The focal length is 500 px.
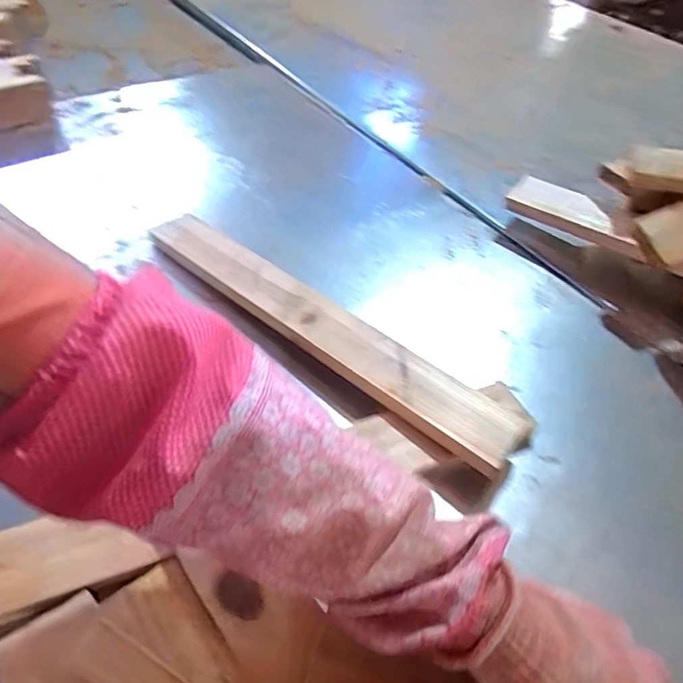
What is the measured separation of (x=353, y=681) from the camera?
284 millimetres

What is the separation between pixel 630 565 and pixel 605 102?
0.950 meters

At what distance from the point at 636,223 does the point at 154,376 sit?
54.9 centimetres

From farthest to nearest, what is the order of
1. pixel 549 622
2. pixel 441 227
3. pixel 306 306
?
pixel 441 227 → pixel 306 306 → pixel 549 622

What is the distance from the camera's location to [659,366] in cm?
52.8

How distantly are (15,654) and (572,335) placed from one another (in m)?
0.550

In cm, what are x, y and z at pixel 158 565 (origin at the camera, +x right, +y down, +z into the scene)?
(-12.9, 15.8, 35.5)

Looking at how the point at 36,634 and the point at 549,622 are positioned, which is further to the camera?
the point at 36,634

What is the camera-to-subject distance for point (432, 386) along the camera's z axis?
1.487 feet

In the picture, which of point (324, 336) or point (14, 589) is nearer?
point (14, 589)

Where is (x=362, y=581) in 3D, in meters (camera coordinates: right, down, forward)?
(0.009, 0.111, 0.232)

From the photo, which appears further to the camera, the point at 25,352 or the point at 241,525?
the point at 241,525

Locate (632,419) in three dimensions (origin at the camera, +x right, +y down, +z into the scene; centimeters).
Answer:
(27.6, 7.4, 47.9)

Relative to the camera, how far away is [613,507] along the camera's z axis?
433 millimetres

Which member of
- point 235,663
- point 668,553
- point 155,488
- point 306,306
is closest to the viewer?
point 155,488

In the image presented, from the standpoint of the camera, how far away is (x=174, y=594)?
343 millimetres

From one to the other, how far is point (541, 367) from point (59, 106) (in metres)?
0.829

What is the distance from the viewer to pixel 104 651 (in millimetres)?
276

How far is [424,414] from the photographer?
431mm

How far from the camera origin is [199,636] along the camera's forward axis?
32.9 cm

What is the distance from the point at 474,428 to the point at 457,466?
35mm

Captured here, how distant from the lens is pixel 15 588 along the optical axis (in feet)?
1.110

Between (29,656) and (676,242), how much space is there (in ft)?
2.199
